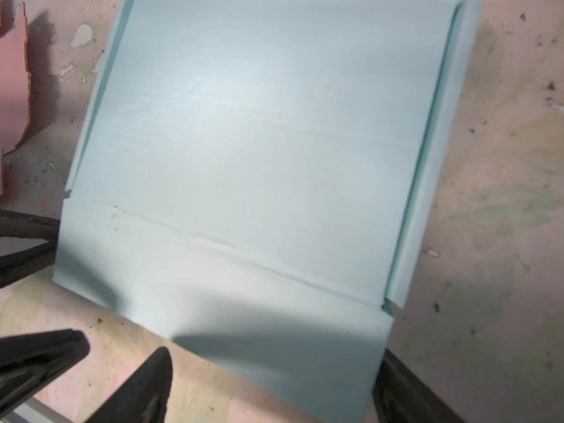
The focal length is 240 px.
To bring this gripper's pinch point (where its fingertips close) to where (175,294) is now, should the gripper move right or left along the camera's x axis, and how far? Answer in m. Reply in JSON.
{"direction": "left", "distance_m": 0.036}

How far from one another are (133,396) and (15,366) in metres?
0.05

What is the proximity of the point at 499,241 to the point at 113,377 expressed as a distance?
22.0 cm

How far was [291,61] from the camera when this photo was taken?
0.316 ft

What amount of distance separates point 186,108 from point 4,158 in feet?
0.66

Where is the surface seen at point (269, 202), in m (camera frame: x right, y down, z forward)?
(-0.005, -0.003, 0.090)

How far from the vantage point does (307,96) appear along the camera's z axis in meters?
0.09

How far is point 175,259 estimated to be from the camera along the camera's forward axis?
95 millimetres

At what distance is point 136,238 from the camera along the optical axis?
99mm

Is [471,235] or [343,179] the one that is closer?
[343,179]

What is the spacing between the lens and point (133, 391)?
0.216 feet

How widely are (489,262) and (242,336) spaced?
0.11m

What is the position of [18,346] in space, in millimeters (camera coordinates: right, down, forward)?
(-87, 41, 71)

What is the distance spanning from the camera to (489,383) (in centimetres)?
10.5

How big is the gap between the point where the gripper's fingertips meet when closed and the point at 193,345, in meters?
0.03

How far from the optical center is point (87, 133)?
0.365 ft

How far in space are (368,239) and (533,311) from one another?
8.6cm

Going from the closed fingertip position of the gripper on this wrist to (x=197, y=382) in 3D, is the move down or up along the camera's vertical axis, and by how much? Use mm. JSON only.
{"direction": "down", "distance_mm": 36}

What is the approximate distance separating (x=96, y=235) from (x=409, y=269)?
0.423 ft

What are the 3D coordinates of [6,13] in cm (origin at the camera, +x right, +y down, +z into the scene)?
(-24.5, -16.4, 20.3)

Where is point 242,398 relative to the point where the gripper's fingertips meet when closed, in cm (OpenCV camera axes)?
(-1.4, 4.0, 3.1)

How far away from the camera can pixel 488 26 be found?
0.12 m

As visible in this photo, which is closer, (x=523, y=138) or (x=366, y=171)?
(x=366, y=171)

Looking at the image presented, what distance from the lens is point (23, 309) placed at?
0.524 ft

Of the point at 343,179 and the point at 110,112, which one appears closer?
the point at 343,179
